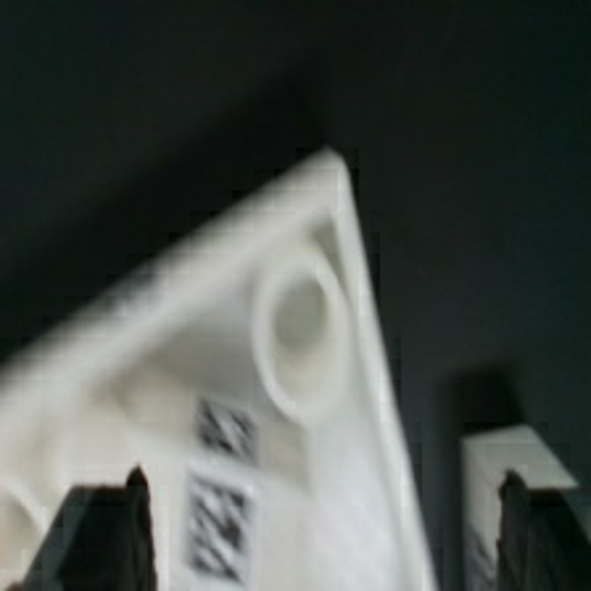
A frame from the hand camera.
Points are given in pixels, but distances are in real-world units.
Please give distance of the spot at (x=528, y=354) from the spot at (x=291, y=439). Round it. Between the spot at (x=528, y=354) and the spot at (x=291, y=439), the distance is 11 cm.
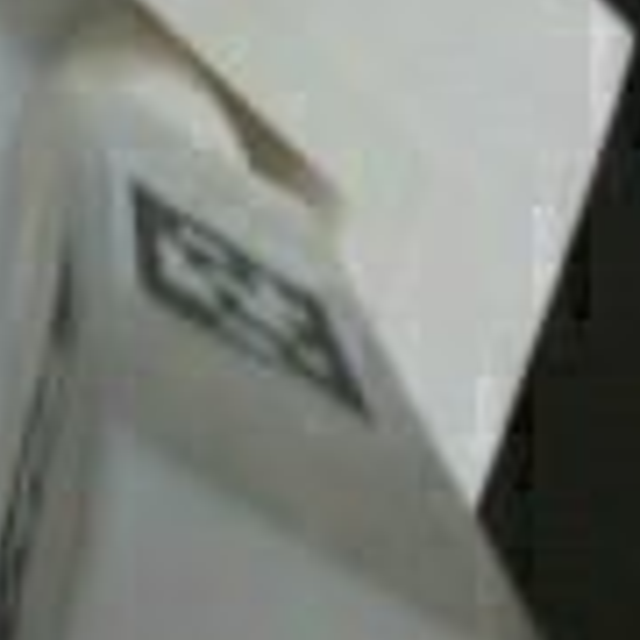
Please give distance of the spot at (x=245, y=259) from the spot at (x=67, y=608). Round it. Between the spot at (x=245, y=259) and the spot at (x=67, y=608), the distance is 4 cm.
